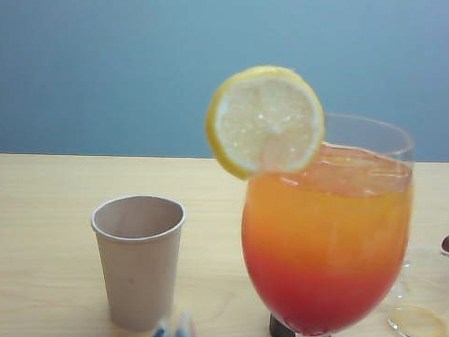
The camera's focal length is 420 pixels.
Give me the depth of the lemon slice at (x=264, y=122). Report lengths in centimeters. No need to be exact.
About 18 cm from the camera.
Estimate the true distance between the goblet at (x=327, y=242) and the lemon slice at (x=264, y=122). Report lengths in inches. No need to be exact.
The distance is about 2 in.
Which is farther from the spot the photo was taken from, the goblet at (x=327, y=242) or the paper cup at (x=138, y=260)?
Probably the paper cup.
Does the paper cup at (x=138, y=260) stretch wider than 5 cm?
Yep.
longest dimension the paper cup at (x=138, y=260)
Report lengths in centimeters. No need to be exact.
Around 11 cm long.
